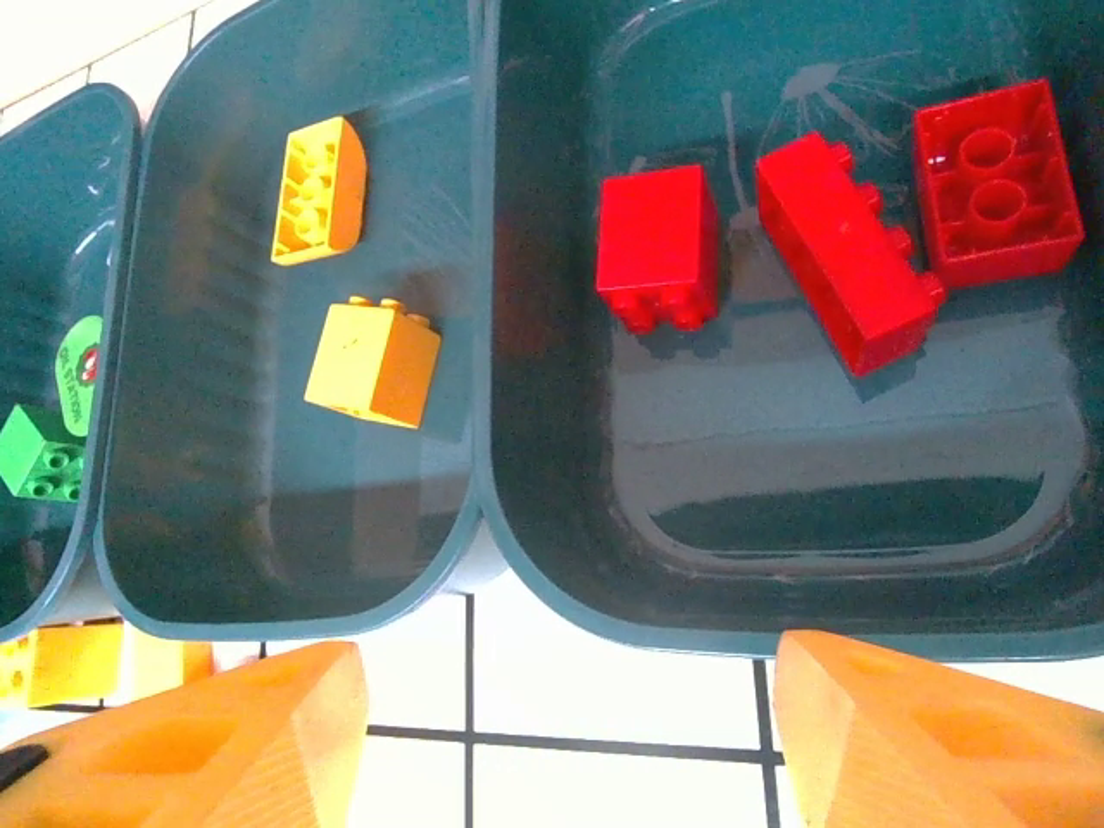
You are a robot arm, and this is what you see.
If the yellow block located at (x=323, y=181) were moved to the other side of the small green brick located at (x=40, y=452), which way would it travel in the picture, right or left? Left
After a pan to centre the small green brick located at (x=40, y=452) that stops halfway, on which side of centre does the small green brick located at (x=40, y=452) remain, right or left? Left
